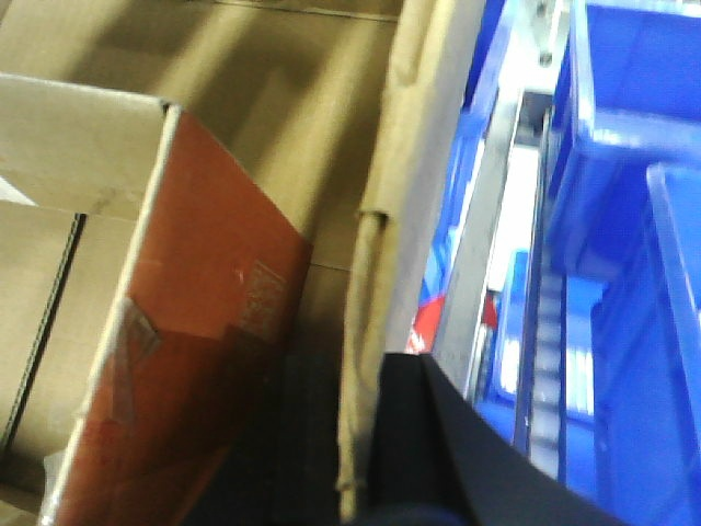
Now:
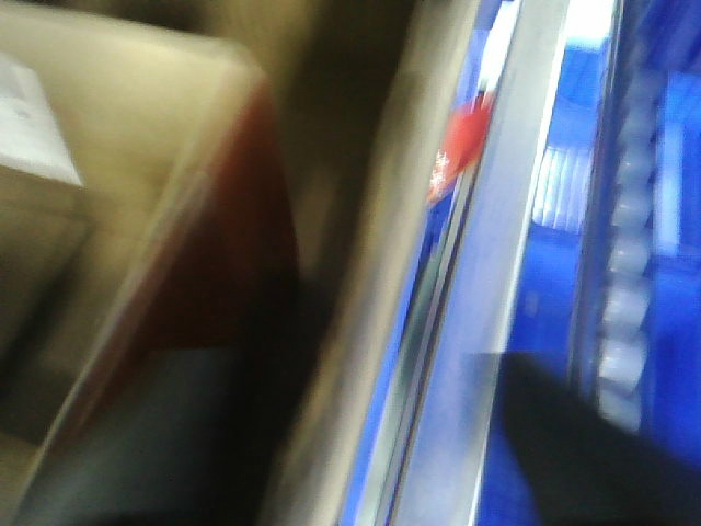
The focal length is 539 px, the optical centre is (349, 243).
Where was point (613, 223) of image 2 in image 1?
[534, 363]
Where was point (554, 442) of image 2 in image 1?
on the gripper
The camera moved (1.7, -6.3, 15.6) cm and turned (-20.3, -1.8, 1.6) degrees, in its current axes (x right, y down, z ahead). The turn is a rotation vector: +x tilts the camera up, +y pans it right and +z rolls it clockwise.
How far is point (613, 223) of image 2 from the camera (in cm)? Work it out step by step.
In image 1: (534, 363)
Lens distortion: small
With the camera's turn undone = (534, 363) rotated by (20.3, 1.8, -1.6) degrees = (551, 164)
Disparity in x = 551 - 613 = -62 px
Pixels from centre = 551 - 349 = 202 px
Depth = (focal length * move right - pixels from centre * move ahead) / disparity = (539 * 1.7 - 202 * 15.6) / (-62) = (916.3 - 3151.2) / (-62) = -2234.9 / (-62) = 36.0 cm
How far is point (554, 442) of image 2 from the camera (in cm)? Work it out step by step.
In image 1: it moves with the camera, so can't triangulate
Estimated depth ≈ 9.3 cm
